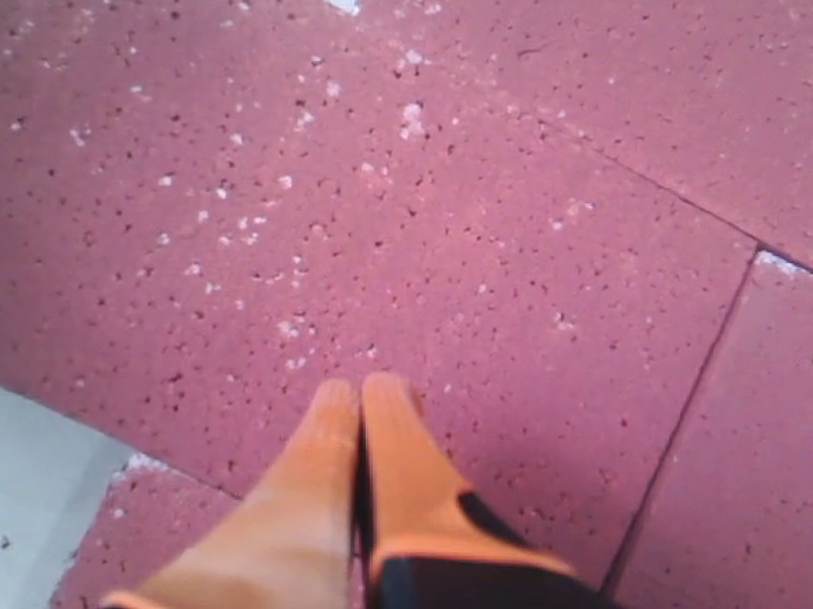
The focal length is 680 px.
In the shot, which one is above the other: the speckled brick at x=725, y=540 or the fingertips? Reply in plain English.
In the shot, the fingertips are above the speckled brick at x=725, y=540.
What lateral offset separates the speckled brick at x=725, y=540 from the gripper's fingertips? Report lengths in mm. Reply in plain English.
Maybe 93 millimeters right.
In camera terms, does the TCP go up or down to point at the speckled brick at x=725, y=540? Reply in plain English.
Should be down.
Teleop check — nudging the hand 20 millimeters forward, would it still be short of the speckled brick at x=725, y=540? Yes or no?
Yes.
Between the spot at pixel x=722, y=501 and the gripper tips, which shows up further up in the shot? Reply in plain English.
The gripper tips are further up in the shot.
